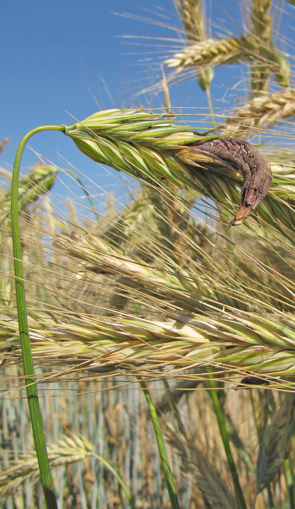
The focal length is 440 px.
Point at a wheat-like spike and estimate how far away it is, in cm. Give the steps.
Pixel: (232, 56)
Opposite edges: (165, 60), (286, 59)
Size in pixels = sqrt((286 - 165)^2 + (60 - 59)^2) = 121 px
Actual size ≈ 6.3 cm
Distance = focal length * actual size / size in pixels = 440 * 6.3 / 121 = 22.9 cm
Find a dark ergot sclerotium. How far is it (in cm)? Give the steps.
Pixel: (242, 165)
Opposite edges: (216, 138), (262, 198)
Size in pixels = sqrt((262 - 216)^2 + (198 - 138)^2) = 76 px
Actual size ≈ 1.7 cm
Distance = focal length * actual size / size in pixels = 440 * 1.7 / 76 = 9.8 cm
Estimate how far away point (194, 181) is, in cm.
10.7
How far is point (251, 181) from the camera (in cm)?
9.8
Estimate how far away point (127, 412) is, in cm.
21.4
